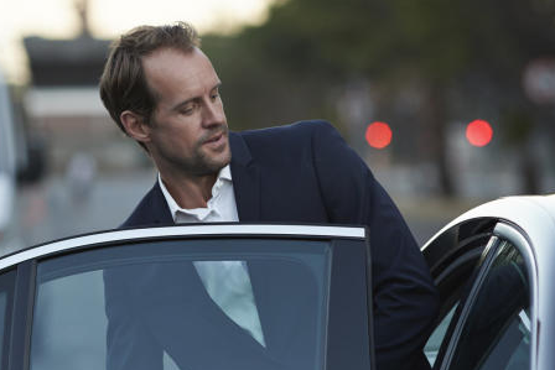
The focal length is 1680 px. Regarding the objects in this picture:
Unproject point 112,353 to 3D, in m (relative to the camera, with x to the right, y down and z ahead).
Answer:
(-0.32, 0.33, 3.26)

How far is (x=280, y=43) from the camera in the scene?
65447 mm

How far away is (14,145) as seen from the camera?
13627mm

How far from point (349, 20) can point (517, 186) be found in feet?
66.5

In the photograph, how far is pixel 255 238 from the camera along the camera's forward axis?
10.4 ft

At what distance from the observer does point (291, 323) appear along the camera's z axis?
10.2ft

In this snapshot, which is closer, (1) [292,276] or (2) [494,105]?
(1) [292,276]

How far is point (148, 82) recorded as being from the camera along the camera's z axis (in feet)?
12.3

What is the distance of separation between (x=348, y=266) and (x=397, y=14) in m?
41.4

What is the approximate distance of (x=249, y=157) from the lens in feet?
12.1

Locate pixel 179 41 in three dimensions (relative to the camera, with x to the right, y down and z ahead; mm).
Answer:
(-223, -325, 3825)

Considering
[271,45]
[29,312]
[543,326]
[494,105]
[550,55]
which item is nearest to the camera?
[543,326]

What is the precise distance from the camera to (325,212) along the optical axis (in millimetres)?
3636

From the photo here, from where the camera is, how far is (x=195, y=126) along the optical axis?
3692mm

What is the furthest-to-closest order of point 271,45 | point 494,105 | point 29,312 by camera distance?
point 271,45 > point 494,105 > point 29,312

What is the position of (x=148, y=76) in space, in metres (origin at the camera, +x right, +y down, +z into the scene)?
(-0.29, -0.24, 3.76)

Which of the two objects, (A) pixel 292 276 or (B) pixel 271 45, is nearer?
(A) pixel 292 276

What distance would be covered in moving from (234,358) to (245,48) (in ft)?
224

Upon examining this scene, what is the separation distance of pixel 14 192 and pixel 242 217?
30.9 feet

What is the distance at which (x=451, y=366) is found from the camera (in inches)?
130

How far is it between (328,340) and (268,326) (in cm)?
14

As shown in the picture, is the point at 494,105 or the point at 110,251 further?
the point at 494,105

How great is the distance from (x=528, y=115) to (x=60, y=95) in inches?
1084
